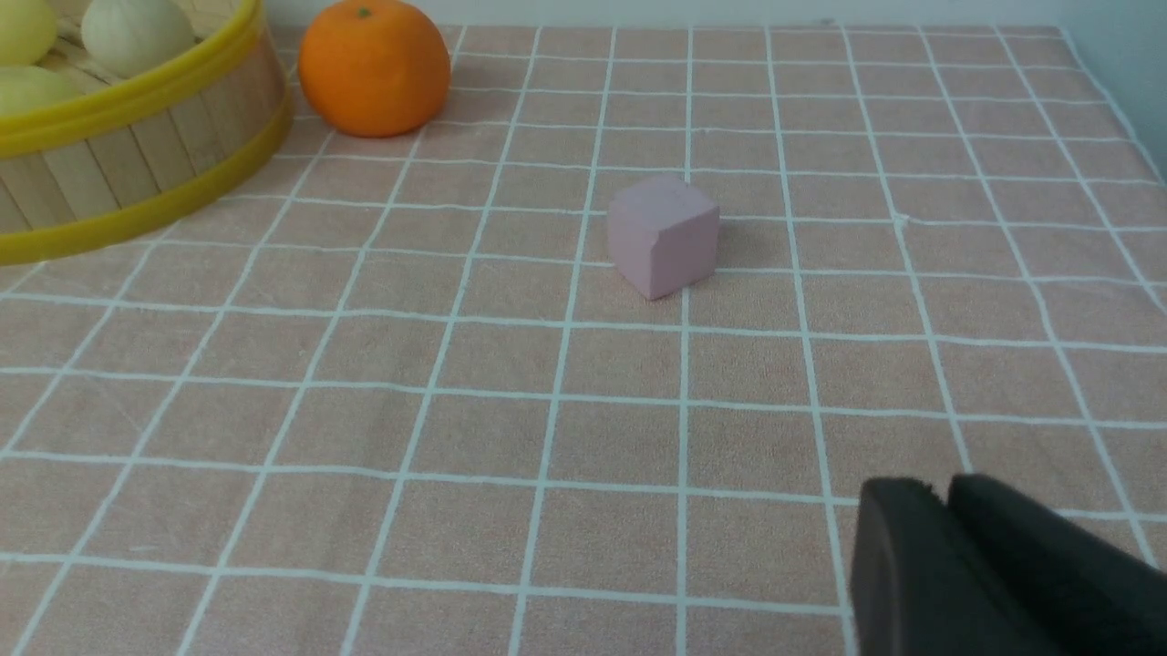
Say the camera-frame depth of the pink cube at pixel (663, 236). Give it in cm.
32.8 cm or so.
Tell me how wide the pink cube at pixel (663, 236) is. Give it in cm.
roughly 5.0 cm
